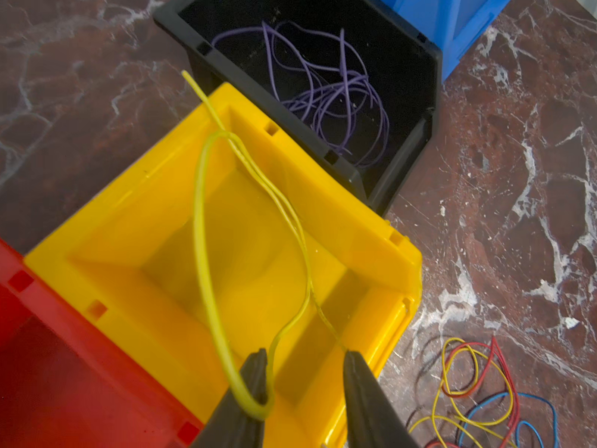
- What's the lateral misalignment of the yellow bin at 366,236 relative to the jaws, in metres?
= 0.036 to the right
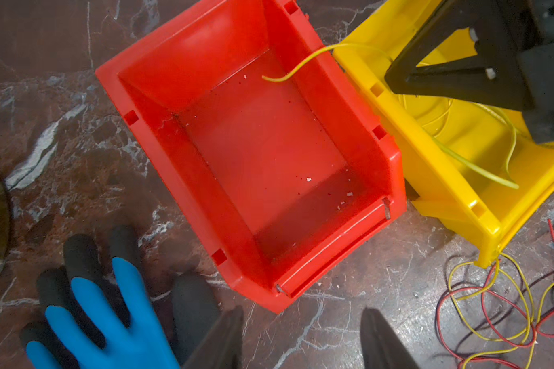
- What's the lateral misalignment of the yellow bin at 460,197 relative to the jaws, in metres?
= 0.094 to the right
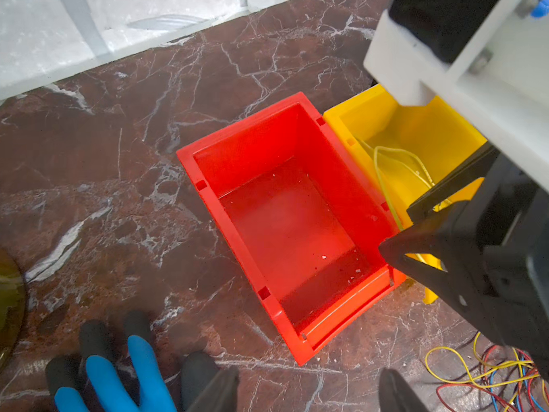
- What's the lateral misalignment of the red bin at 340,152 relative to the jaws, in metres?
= 0.027 to the right
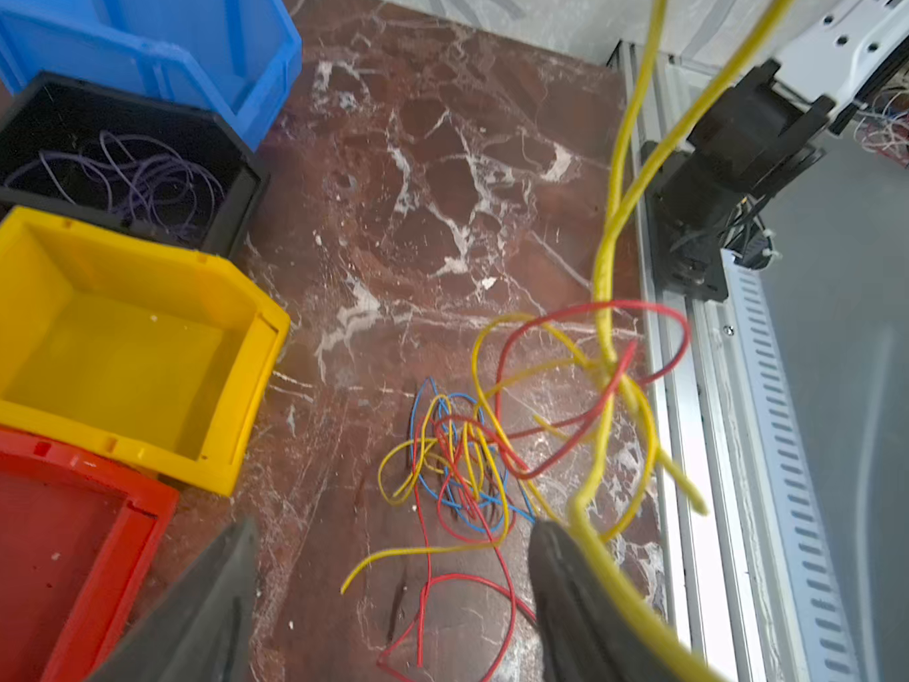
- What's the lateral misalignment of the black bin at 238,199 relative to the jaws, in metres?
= 0.126 to the left
